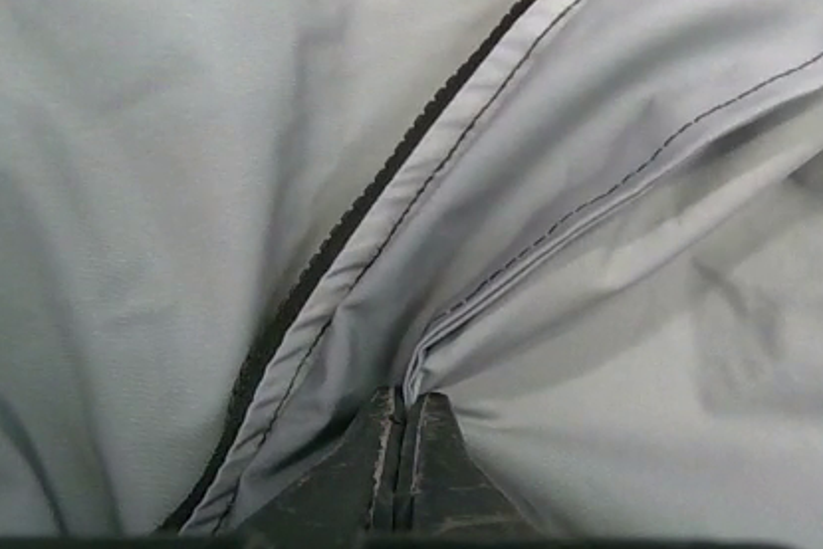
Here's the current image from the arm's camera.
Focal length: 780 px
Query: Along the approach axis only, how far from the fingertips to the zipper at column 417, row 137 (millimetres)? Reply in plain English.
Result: Along where the gripper points, the separation between its tips and the zipper at column 417, row 137 is 44 millimetres.
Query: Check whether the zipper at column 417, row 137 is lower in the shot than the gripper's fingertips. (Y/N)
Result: N.
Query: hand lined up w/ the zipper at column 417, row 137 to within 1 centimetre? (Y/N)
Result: N
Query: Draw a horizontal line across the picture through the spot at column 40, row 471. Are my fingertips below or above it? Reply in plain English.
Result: In the picture, the fingertips are above the spot at column 40, row 471.
